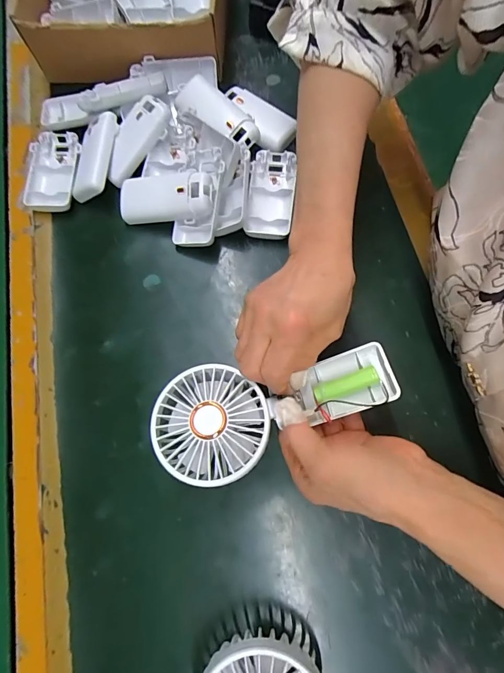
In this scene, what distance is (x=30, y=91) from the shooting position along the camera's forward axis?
17.14 inches

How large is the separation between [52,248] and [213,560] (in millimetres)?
324

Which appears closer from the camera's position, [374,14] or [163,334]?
[374,14]

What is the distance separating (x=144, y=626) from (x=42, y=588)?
8.3 centimetres

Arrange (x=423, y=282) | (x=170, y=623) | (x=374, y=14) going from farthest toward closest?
(x=423, y=282) > (x=170, y=623) > (x=374, y=14)

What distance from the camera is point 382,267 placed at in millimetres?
336

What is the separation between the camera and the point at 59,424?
30.4 cm

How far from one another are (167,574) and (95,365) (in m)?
0.180

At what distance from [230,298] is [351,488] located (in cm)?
19.3

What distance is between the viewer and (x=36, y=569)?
0.275m

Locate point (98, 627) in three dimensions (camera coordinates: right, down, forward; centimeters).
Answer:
(-11.4, 21.6, 26.3)

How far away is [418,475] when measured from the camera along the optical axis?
8.39 inches

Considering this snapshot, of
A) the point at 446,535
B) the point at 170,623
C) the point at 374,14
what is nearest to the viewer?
the point at 446,535

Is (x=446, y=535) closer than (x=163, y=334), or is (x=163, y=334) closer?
(x=446, y=535)

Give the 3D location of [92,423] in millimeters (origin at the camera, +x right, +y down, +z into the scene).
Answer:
(-137, 74, 304)

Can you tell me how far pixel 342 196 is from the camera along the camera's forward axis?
9.92 inches

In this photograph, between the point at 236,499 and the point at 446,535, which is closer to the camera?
the point at 446,535

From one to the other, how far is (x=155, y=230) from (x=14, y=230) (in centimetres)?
14.4

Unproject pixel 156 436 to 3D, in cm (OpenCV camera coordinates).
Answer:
(-7.0, 7.3, 25.9)

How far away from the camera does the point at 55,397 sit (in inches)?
12.25

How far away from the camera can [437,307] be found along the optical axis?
10.85 inches

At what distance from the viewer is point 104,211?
37.6 centimetres

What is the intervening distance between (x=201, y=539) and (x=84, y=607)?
97 mm
